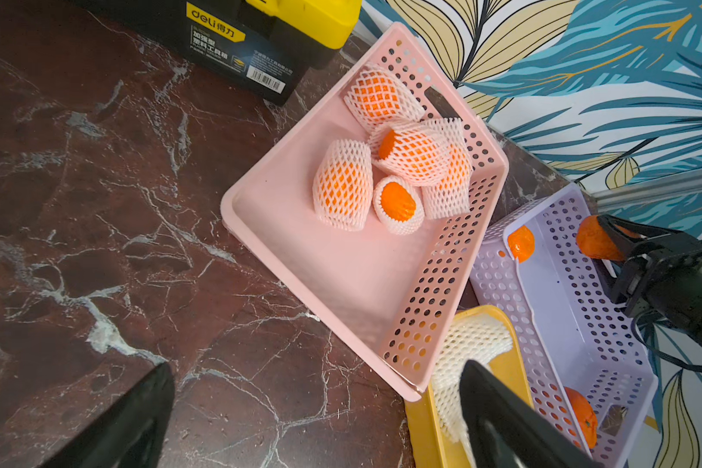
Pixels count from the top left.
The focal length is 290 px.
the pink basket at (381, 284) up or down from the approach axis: down
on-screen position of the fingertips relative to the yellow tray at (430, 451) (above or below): above
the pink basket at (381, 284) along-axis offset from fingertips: 234 millimeters
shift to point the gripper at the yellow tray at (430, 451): 124 millimeters right / 270 millimeters down
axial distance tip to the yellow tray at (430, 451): 105 millimeters
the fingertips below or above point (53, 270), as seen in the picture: below
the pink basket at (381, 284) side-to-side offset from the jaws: 87 millimeters right
